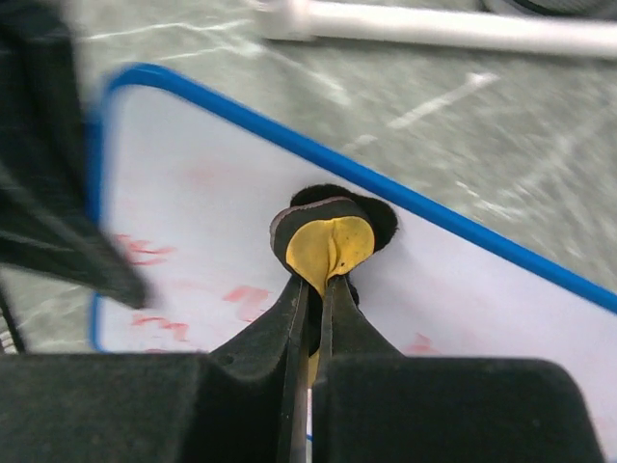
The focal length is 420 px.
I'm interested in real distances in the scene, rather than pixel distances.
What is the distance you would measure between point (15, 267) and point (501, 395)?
0.716 ft

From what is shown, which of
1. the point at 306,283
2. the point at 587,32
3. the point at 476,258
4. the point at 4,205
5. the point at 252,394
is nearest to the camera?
the point at 252,394

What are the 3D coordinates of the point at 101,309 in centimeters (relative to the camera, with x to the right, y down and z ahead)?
(-11.2, 4.2, 23.4)

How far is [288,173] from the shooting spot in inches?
5.65

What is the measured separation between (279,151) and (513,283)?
0.324 feet

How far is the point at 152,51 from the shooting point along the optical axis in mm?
362

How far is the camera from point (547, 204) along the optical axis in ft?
1.053

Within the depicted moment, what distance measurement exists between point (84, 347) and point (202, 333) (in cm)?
16.7

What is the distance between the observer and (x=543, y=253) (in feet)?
1.037

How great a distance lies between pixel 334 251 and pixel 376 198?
2.5 cm

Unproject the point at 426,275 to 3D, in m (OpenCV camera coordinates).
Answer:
(0.046, 0.017, 0.159)

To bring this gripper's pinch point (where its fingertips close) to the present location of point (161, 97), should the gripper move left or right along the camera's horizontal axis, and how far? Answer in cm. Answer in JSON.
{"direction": "left", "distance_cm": 5.1}

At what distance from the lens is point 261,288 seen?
0.190 metres

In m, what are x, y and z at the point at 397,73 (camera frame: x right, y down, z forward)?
(0.075, -0.131, 0.343)

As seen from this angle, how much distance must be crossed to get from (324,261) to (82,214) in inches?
4.29

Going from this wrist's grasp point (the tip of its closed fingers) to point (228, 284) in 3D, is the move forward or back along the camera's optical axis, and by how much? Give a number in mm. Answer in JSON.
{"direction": "forward", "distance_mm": 44}

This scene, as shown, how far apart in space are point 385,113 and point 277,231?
0.239 meters

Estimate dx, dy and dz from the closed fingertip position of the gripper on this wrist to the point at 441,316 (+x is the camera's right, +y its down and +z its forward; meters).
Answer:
(0.051, 0.018, 0.022)

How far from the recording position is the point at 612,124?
32.4 cm

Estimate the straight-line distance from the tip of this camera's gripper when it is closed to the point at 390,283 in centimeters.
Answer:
3.3

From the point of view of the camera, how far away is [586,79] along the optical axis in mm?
330

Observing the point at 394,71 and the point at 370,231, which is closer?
the point at 370,231

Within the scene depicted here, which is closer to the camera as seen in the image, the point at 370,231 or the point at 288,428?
the point at 288,428

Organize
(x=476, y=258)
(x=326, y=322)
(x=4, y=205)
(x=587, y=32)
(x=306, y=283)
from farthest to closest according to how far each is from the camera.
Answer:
1. (x=587, y=32)
2. (x=4, y=205)
3. (x=476, y=258)
4. (x=306, y=283)
5. (x=326, y=322)

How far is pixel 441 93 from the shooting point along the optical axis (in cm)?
33.8

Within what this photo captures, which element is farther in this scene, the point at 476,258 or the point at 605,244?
the point at 605,244

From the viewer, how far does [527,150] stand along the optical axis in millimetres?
327
